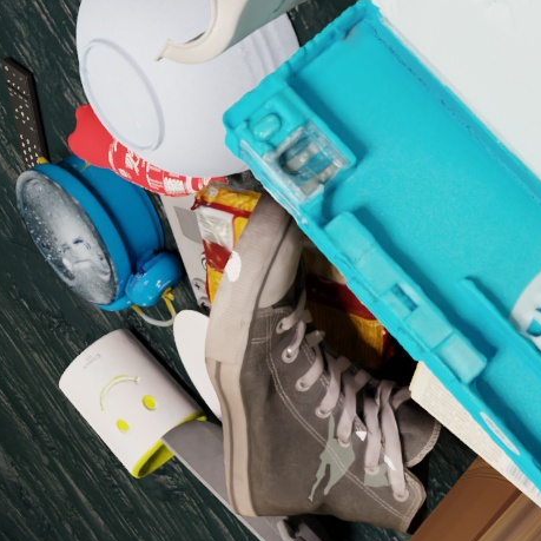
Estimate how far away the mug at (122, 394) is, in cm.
94.3
